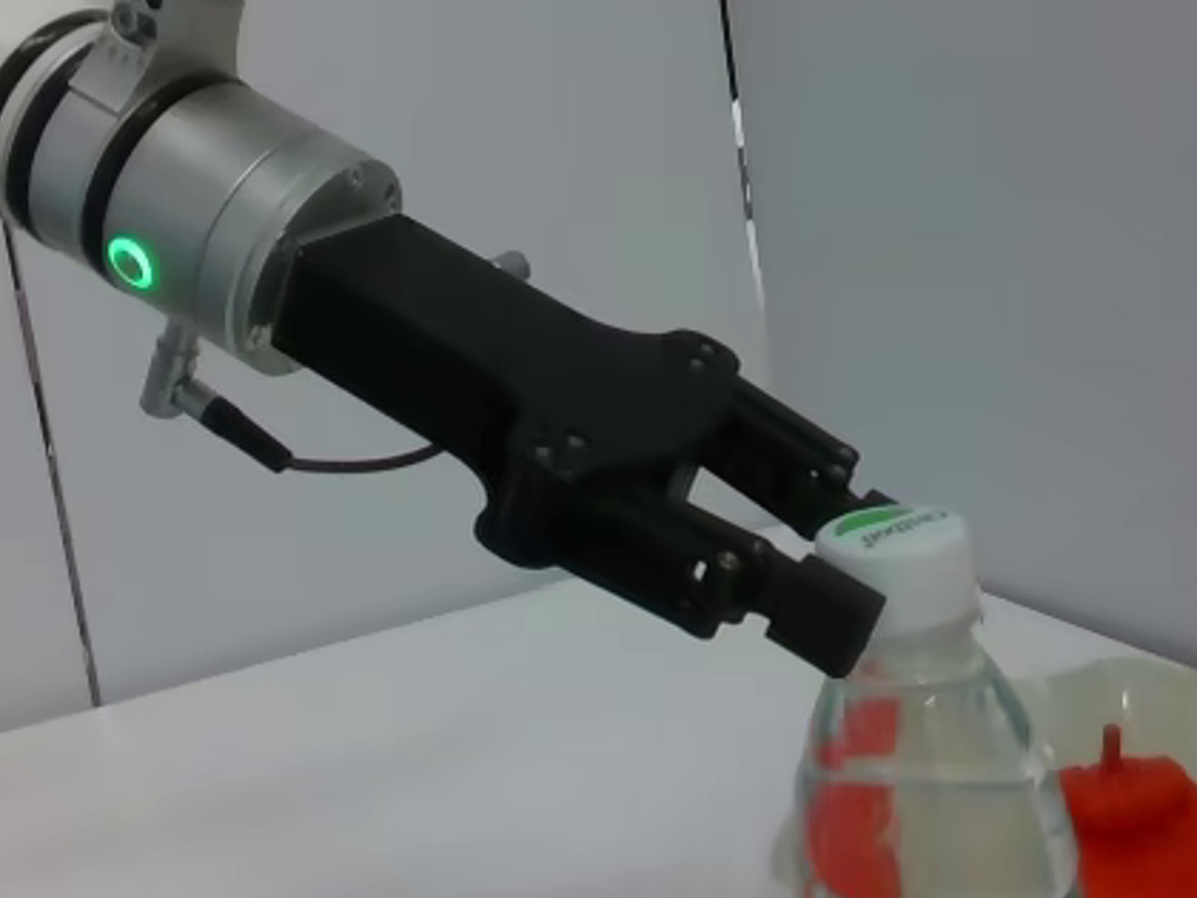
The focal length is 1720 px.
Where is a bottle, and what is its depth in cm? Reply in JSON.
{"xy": [936, 853], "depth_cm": 35.9}
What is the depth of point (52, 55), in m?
0.401
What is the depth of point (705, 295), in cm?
100.2
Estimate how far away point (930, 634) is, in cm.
35.7
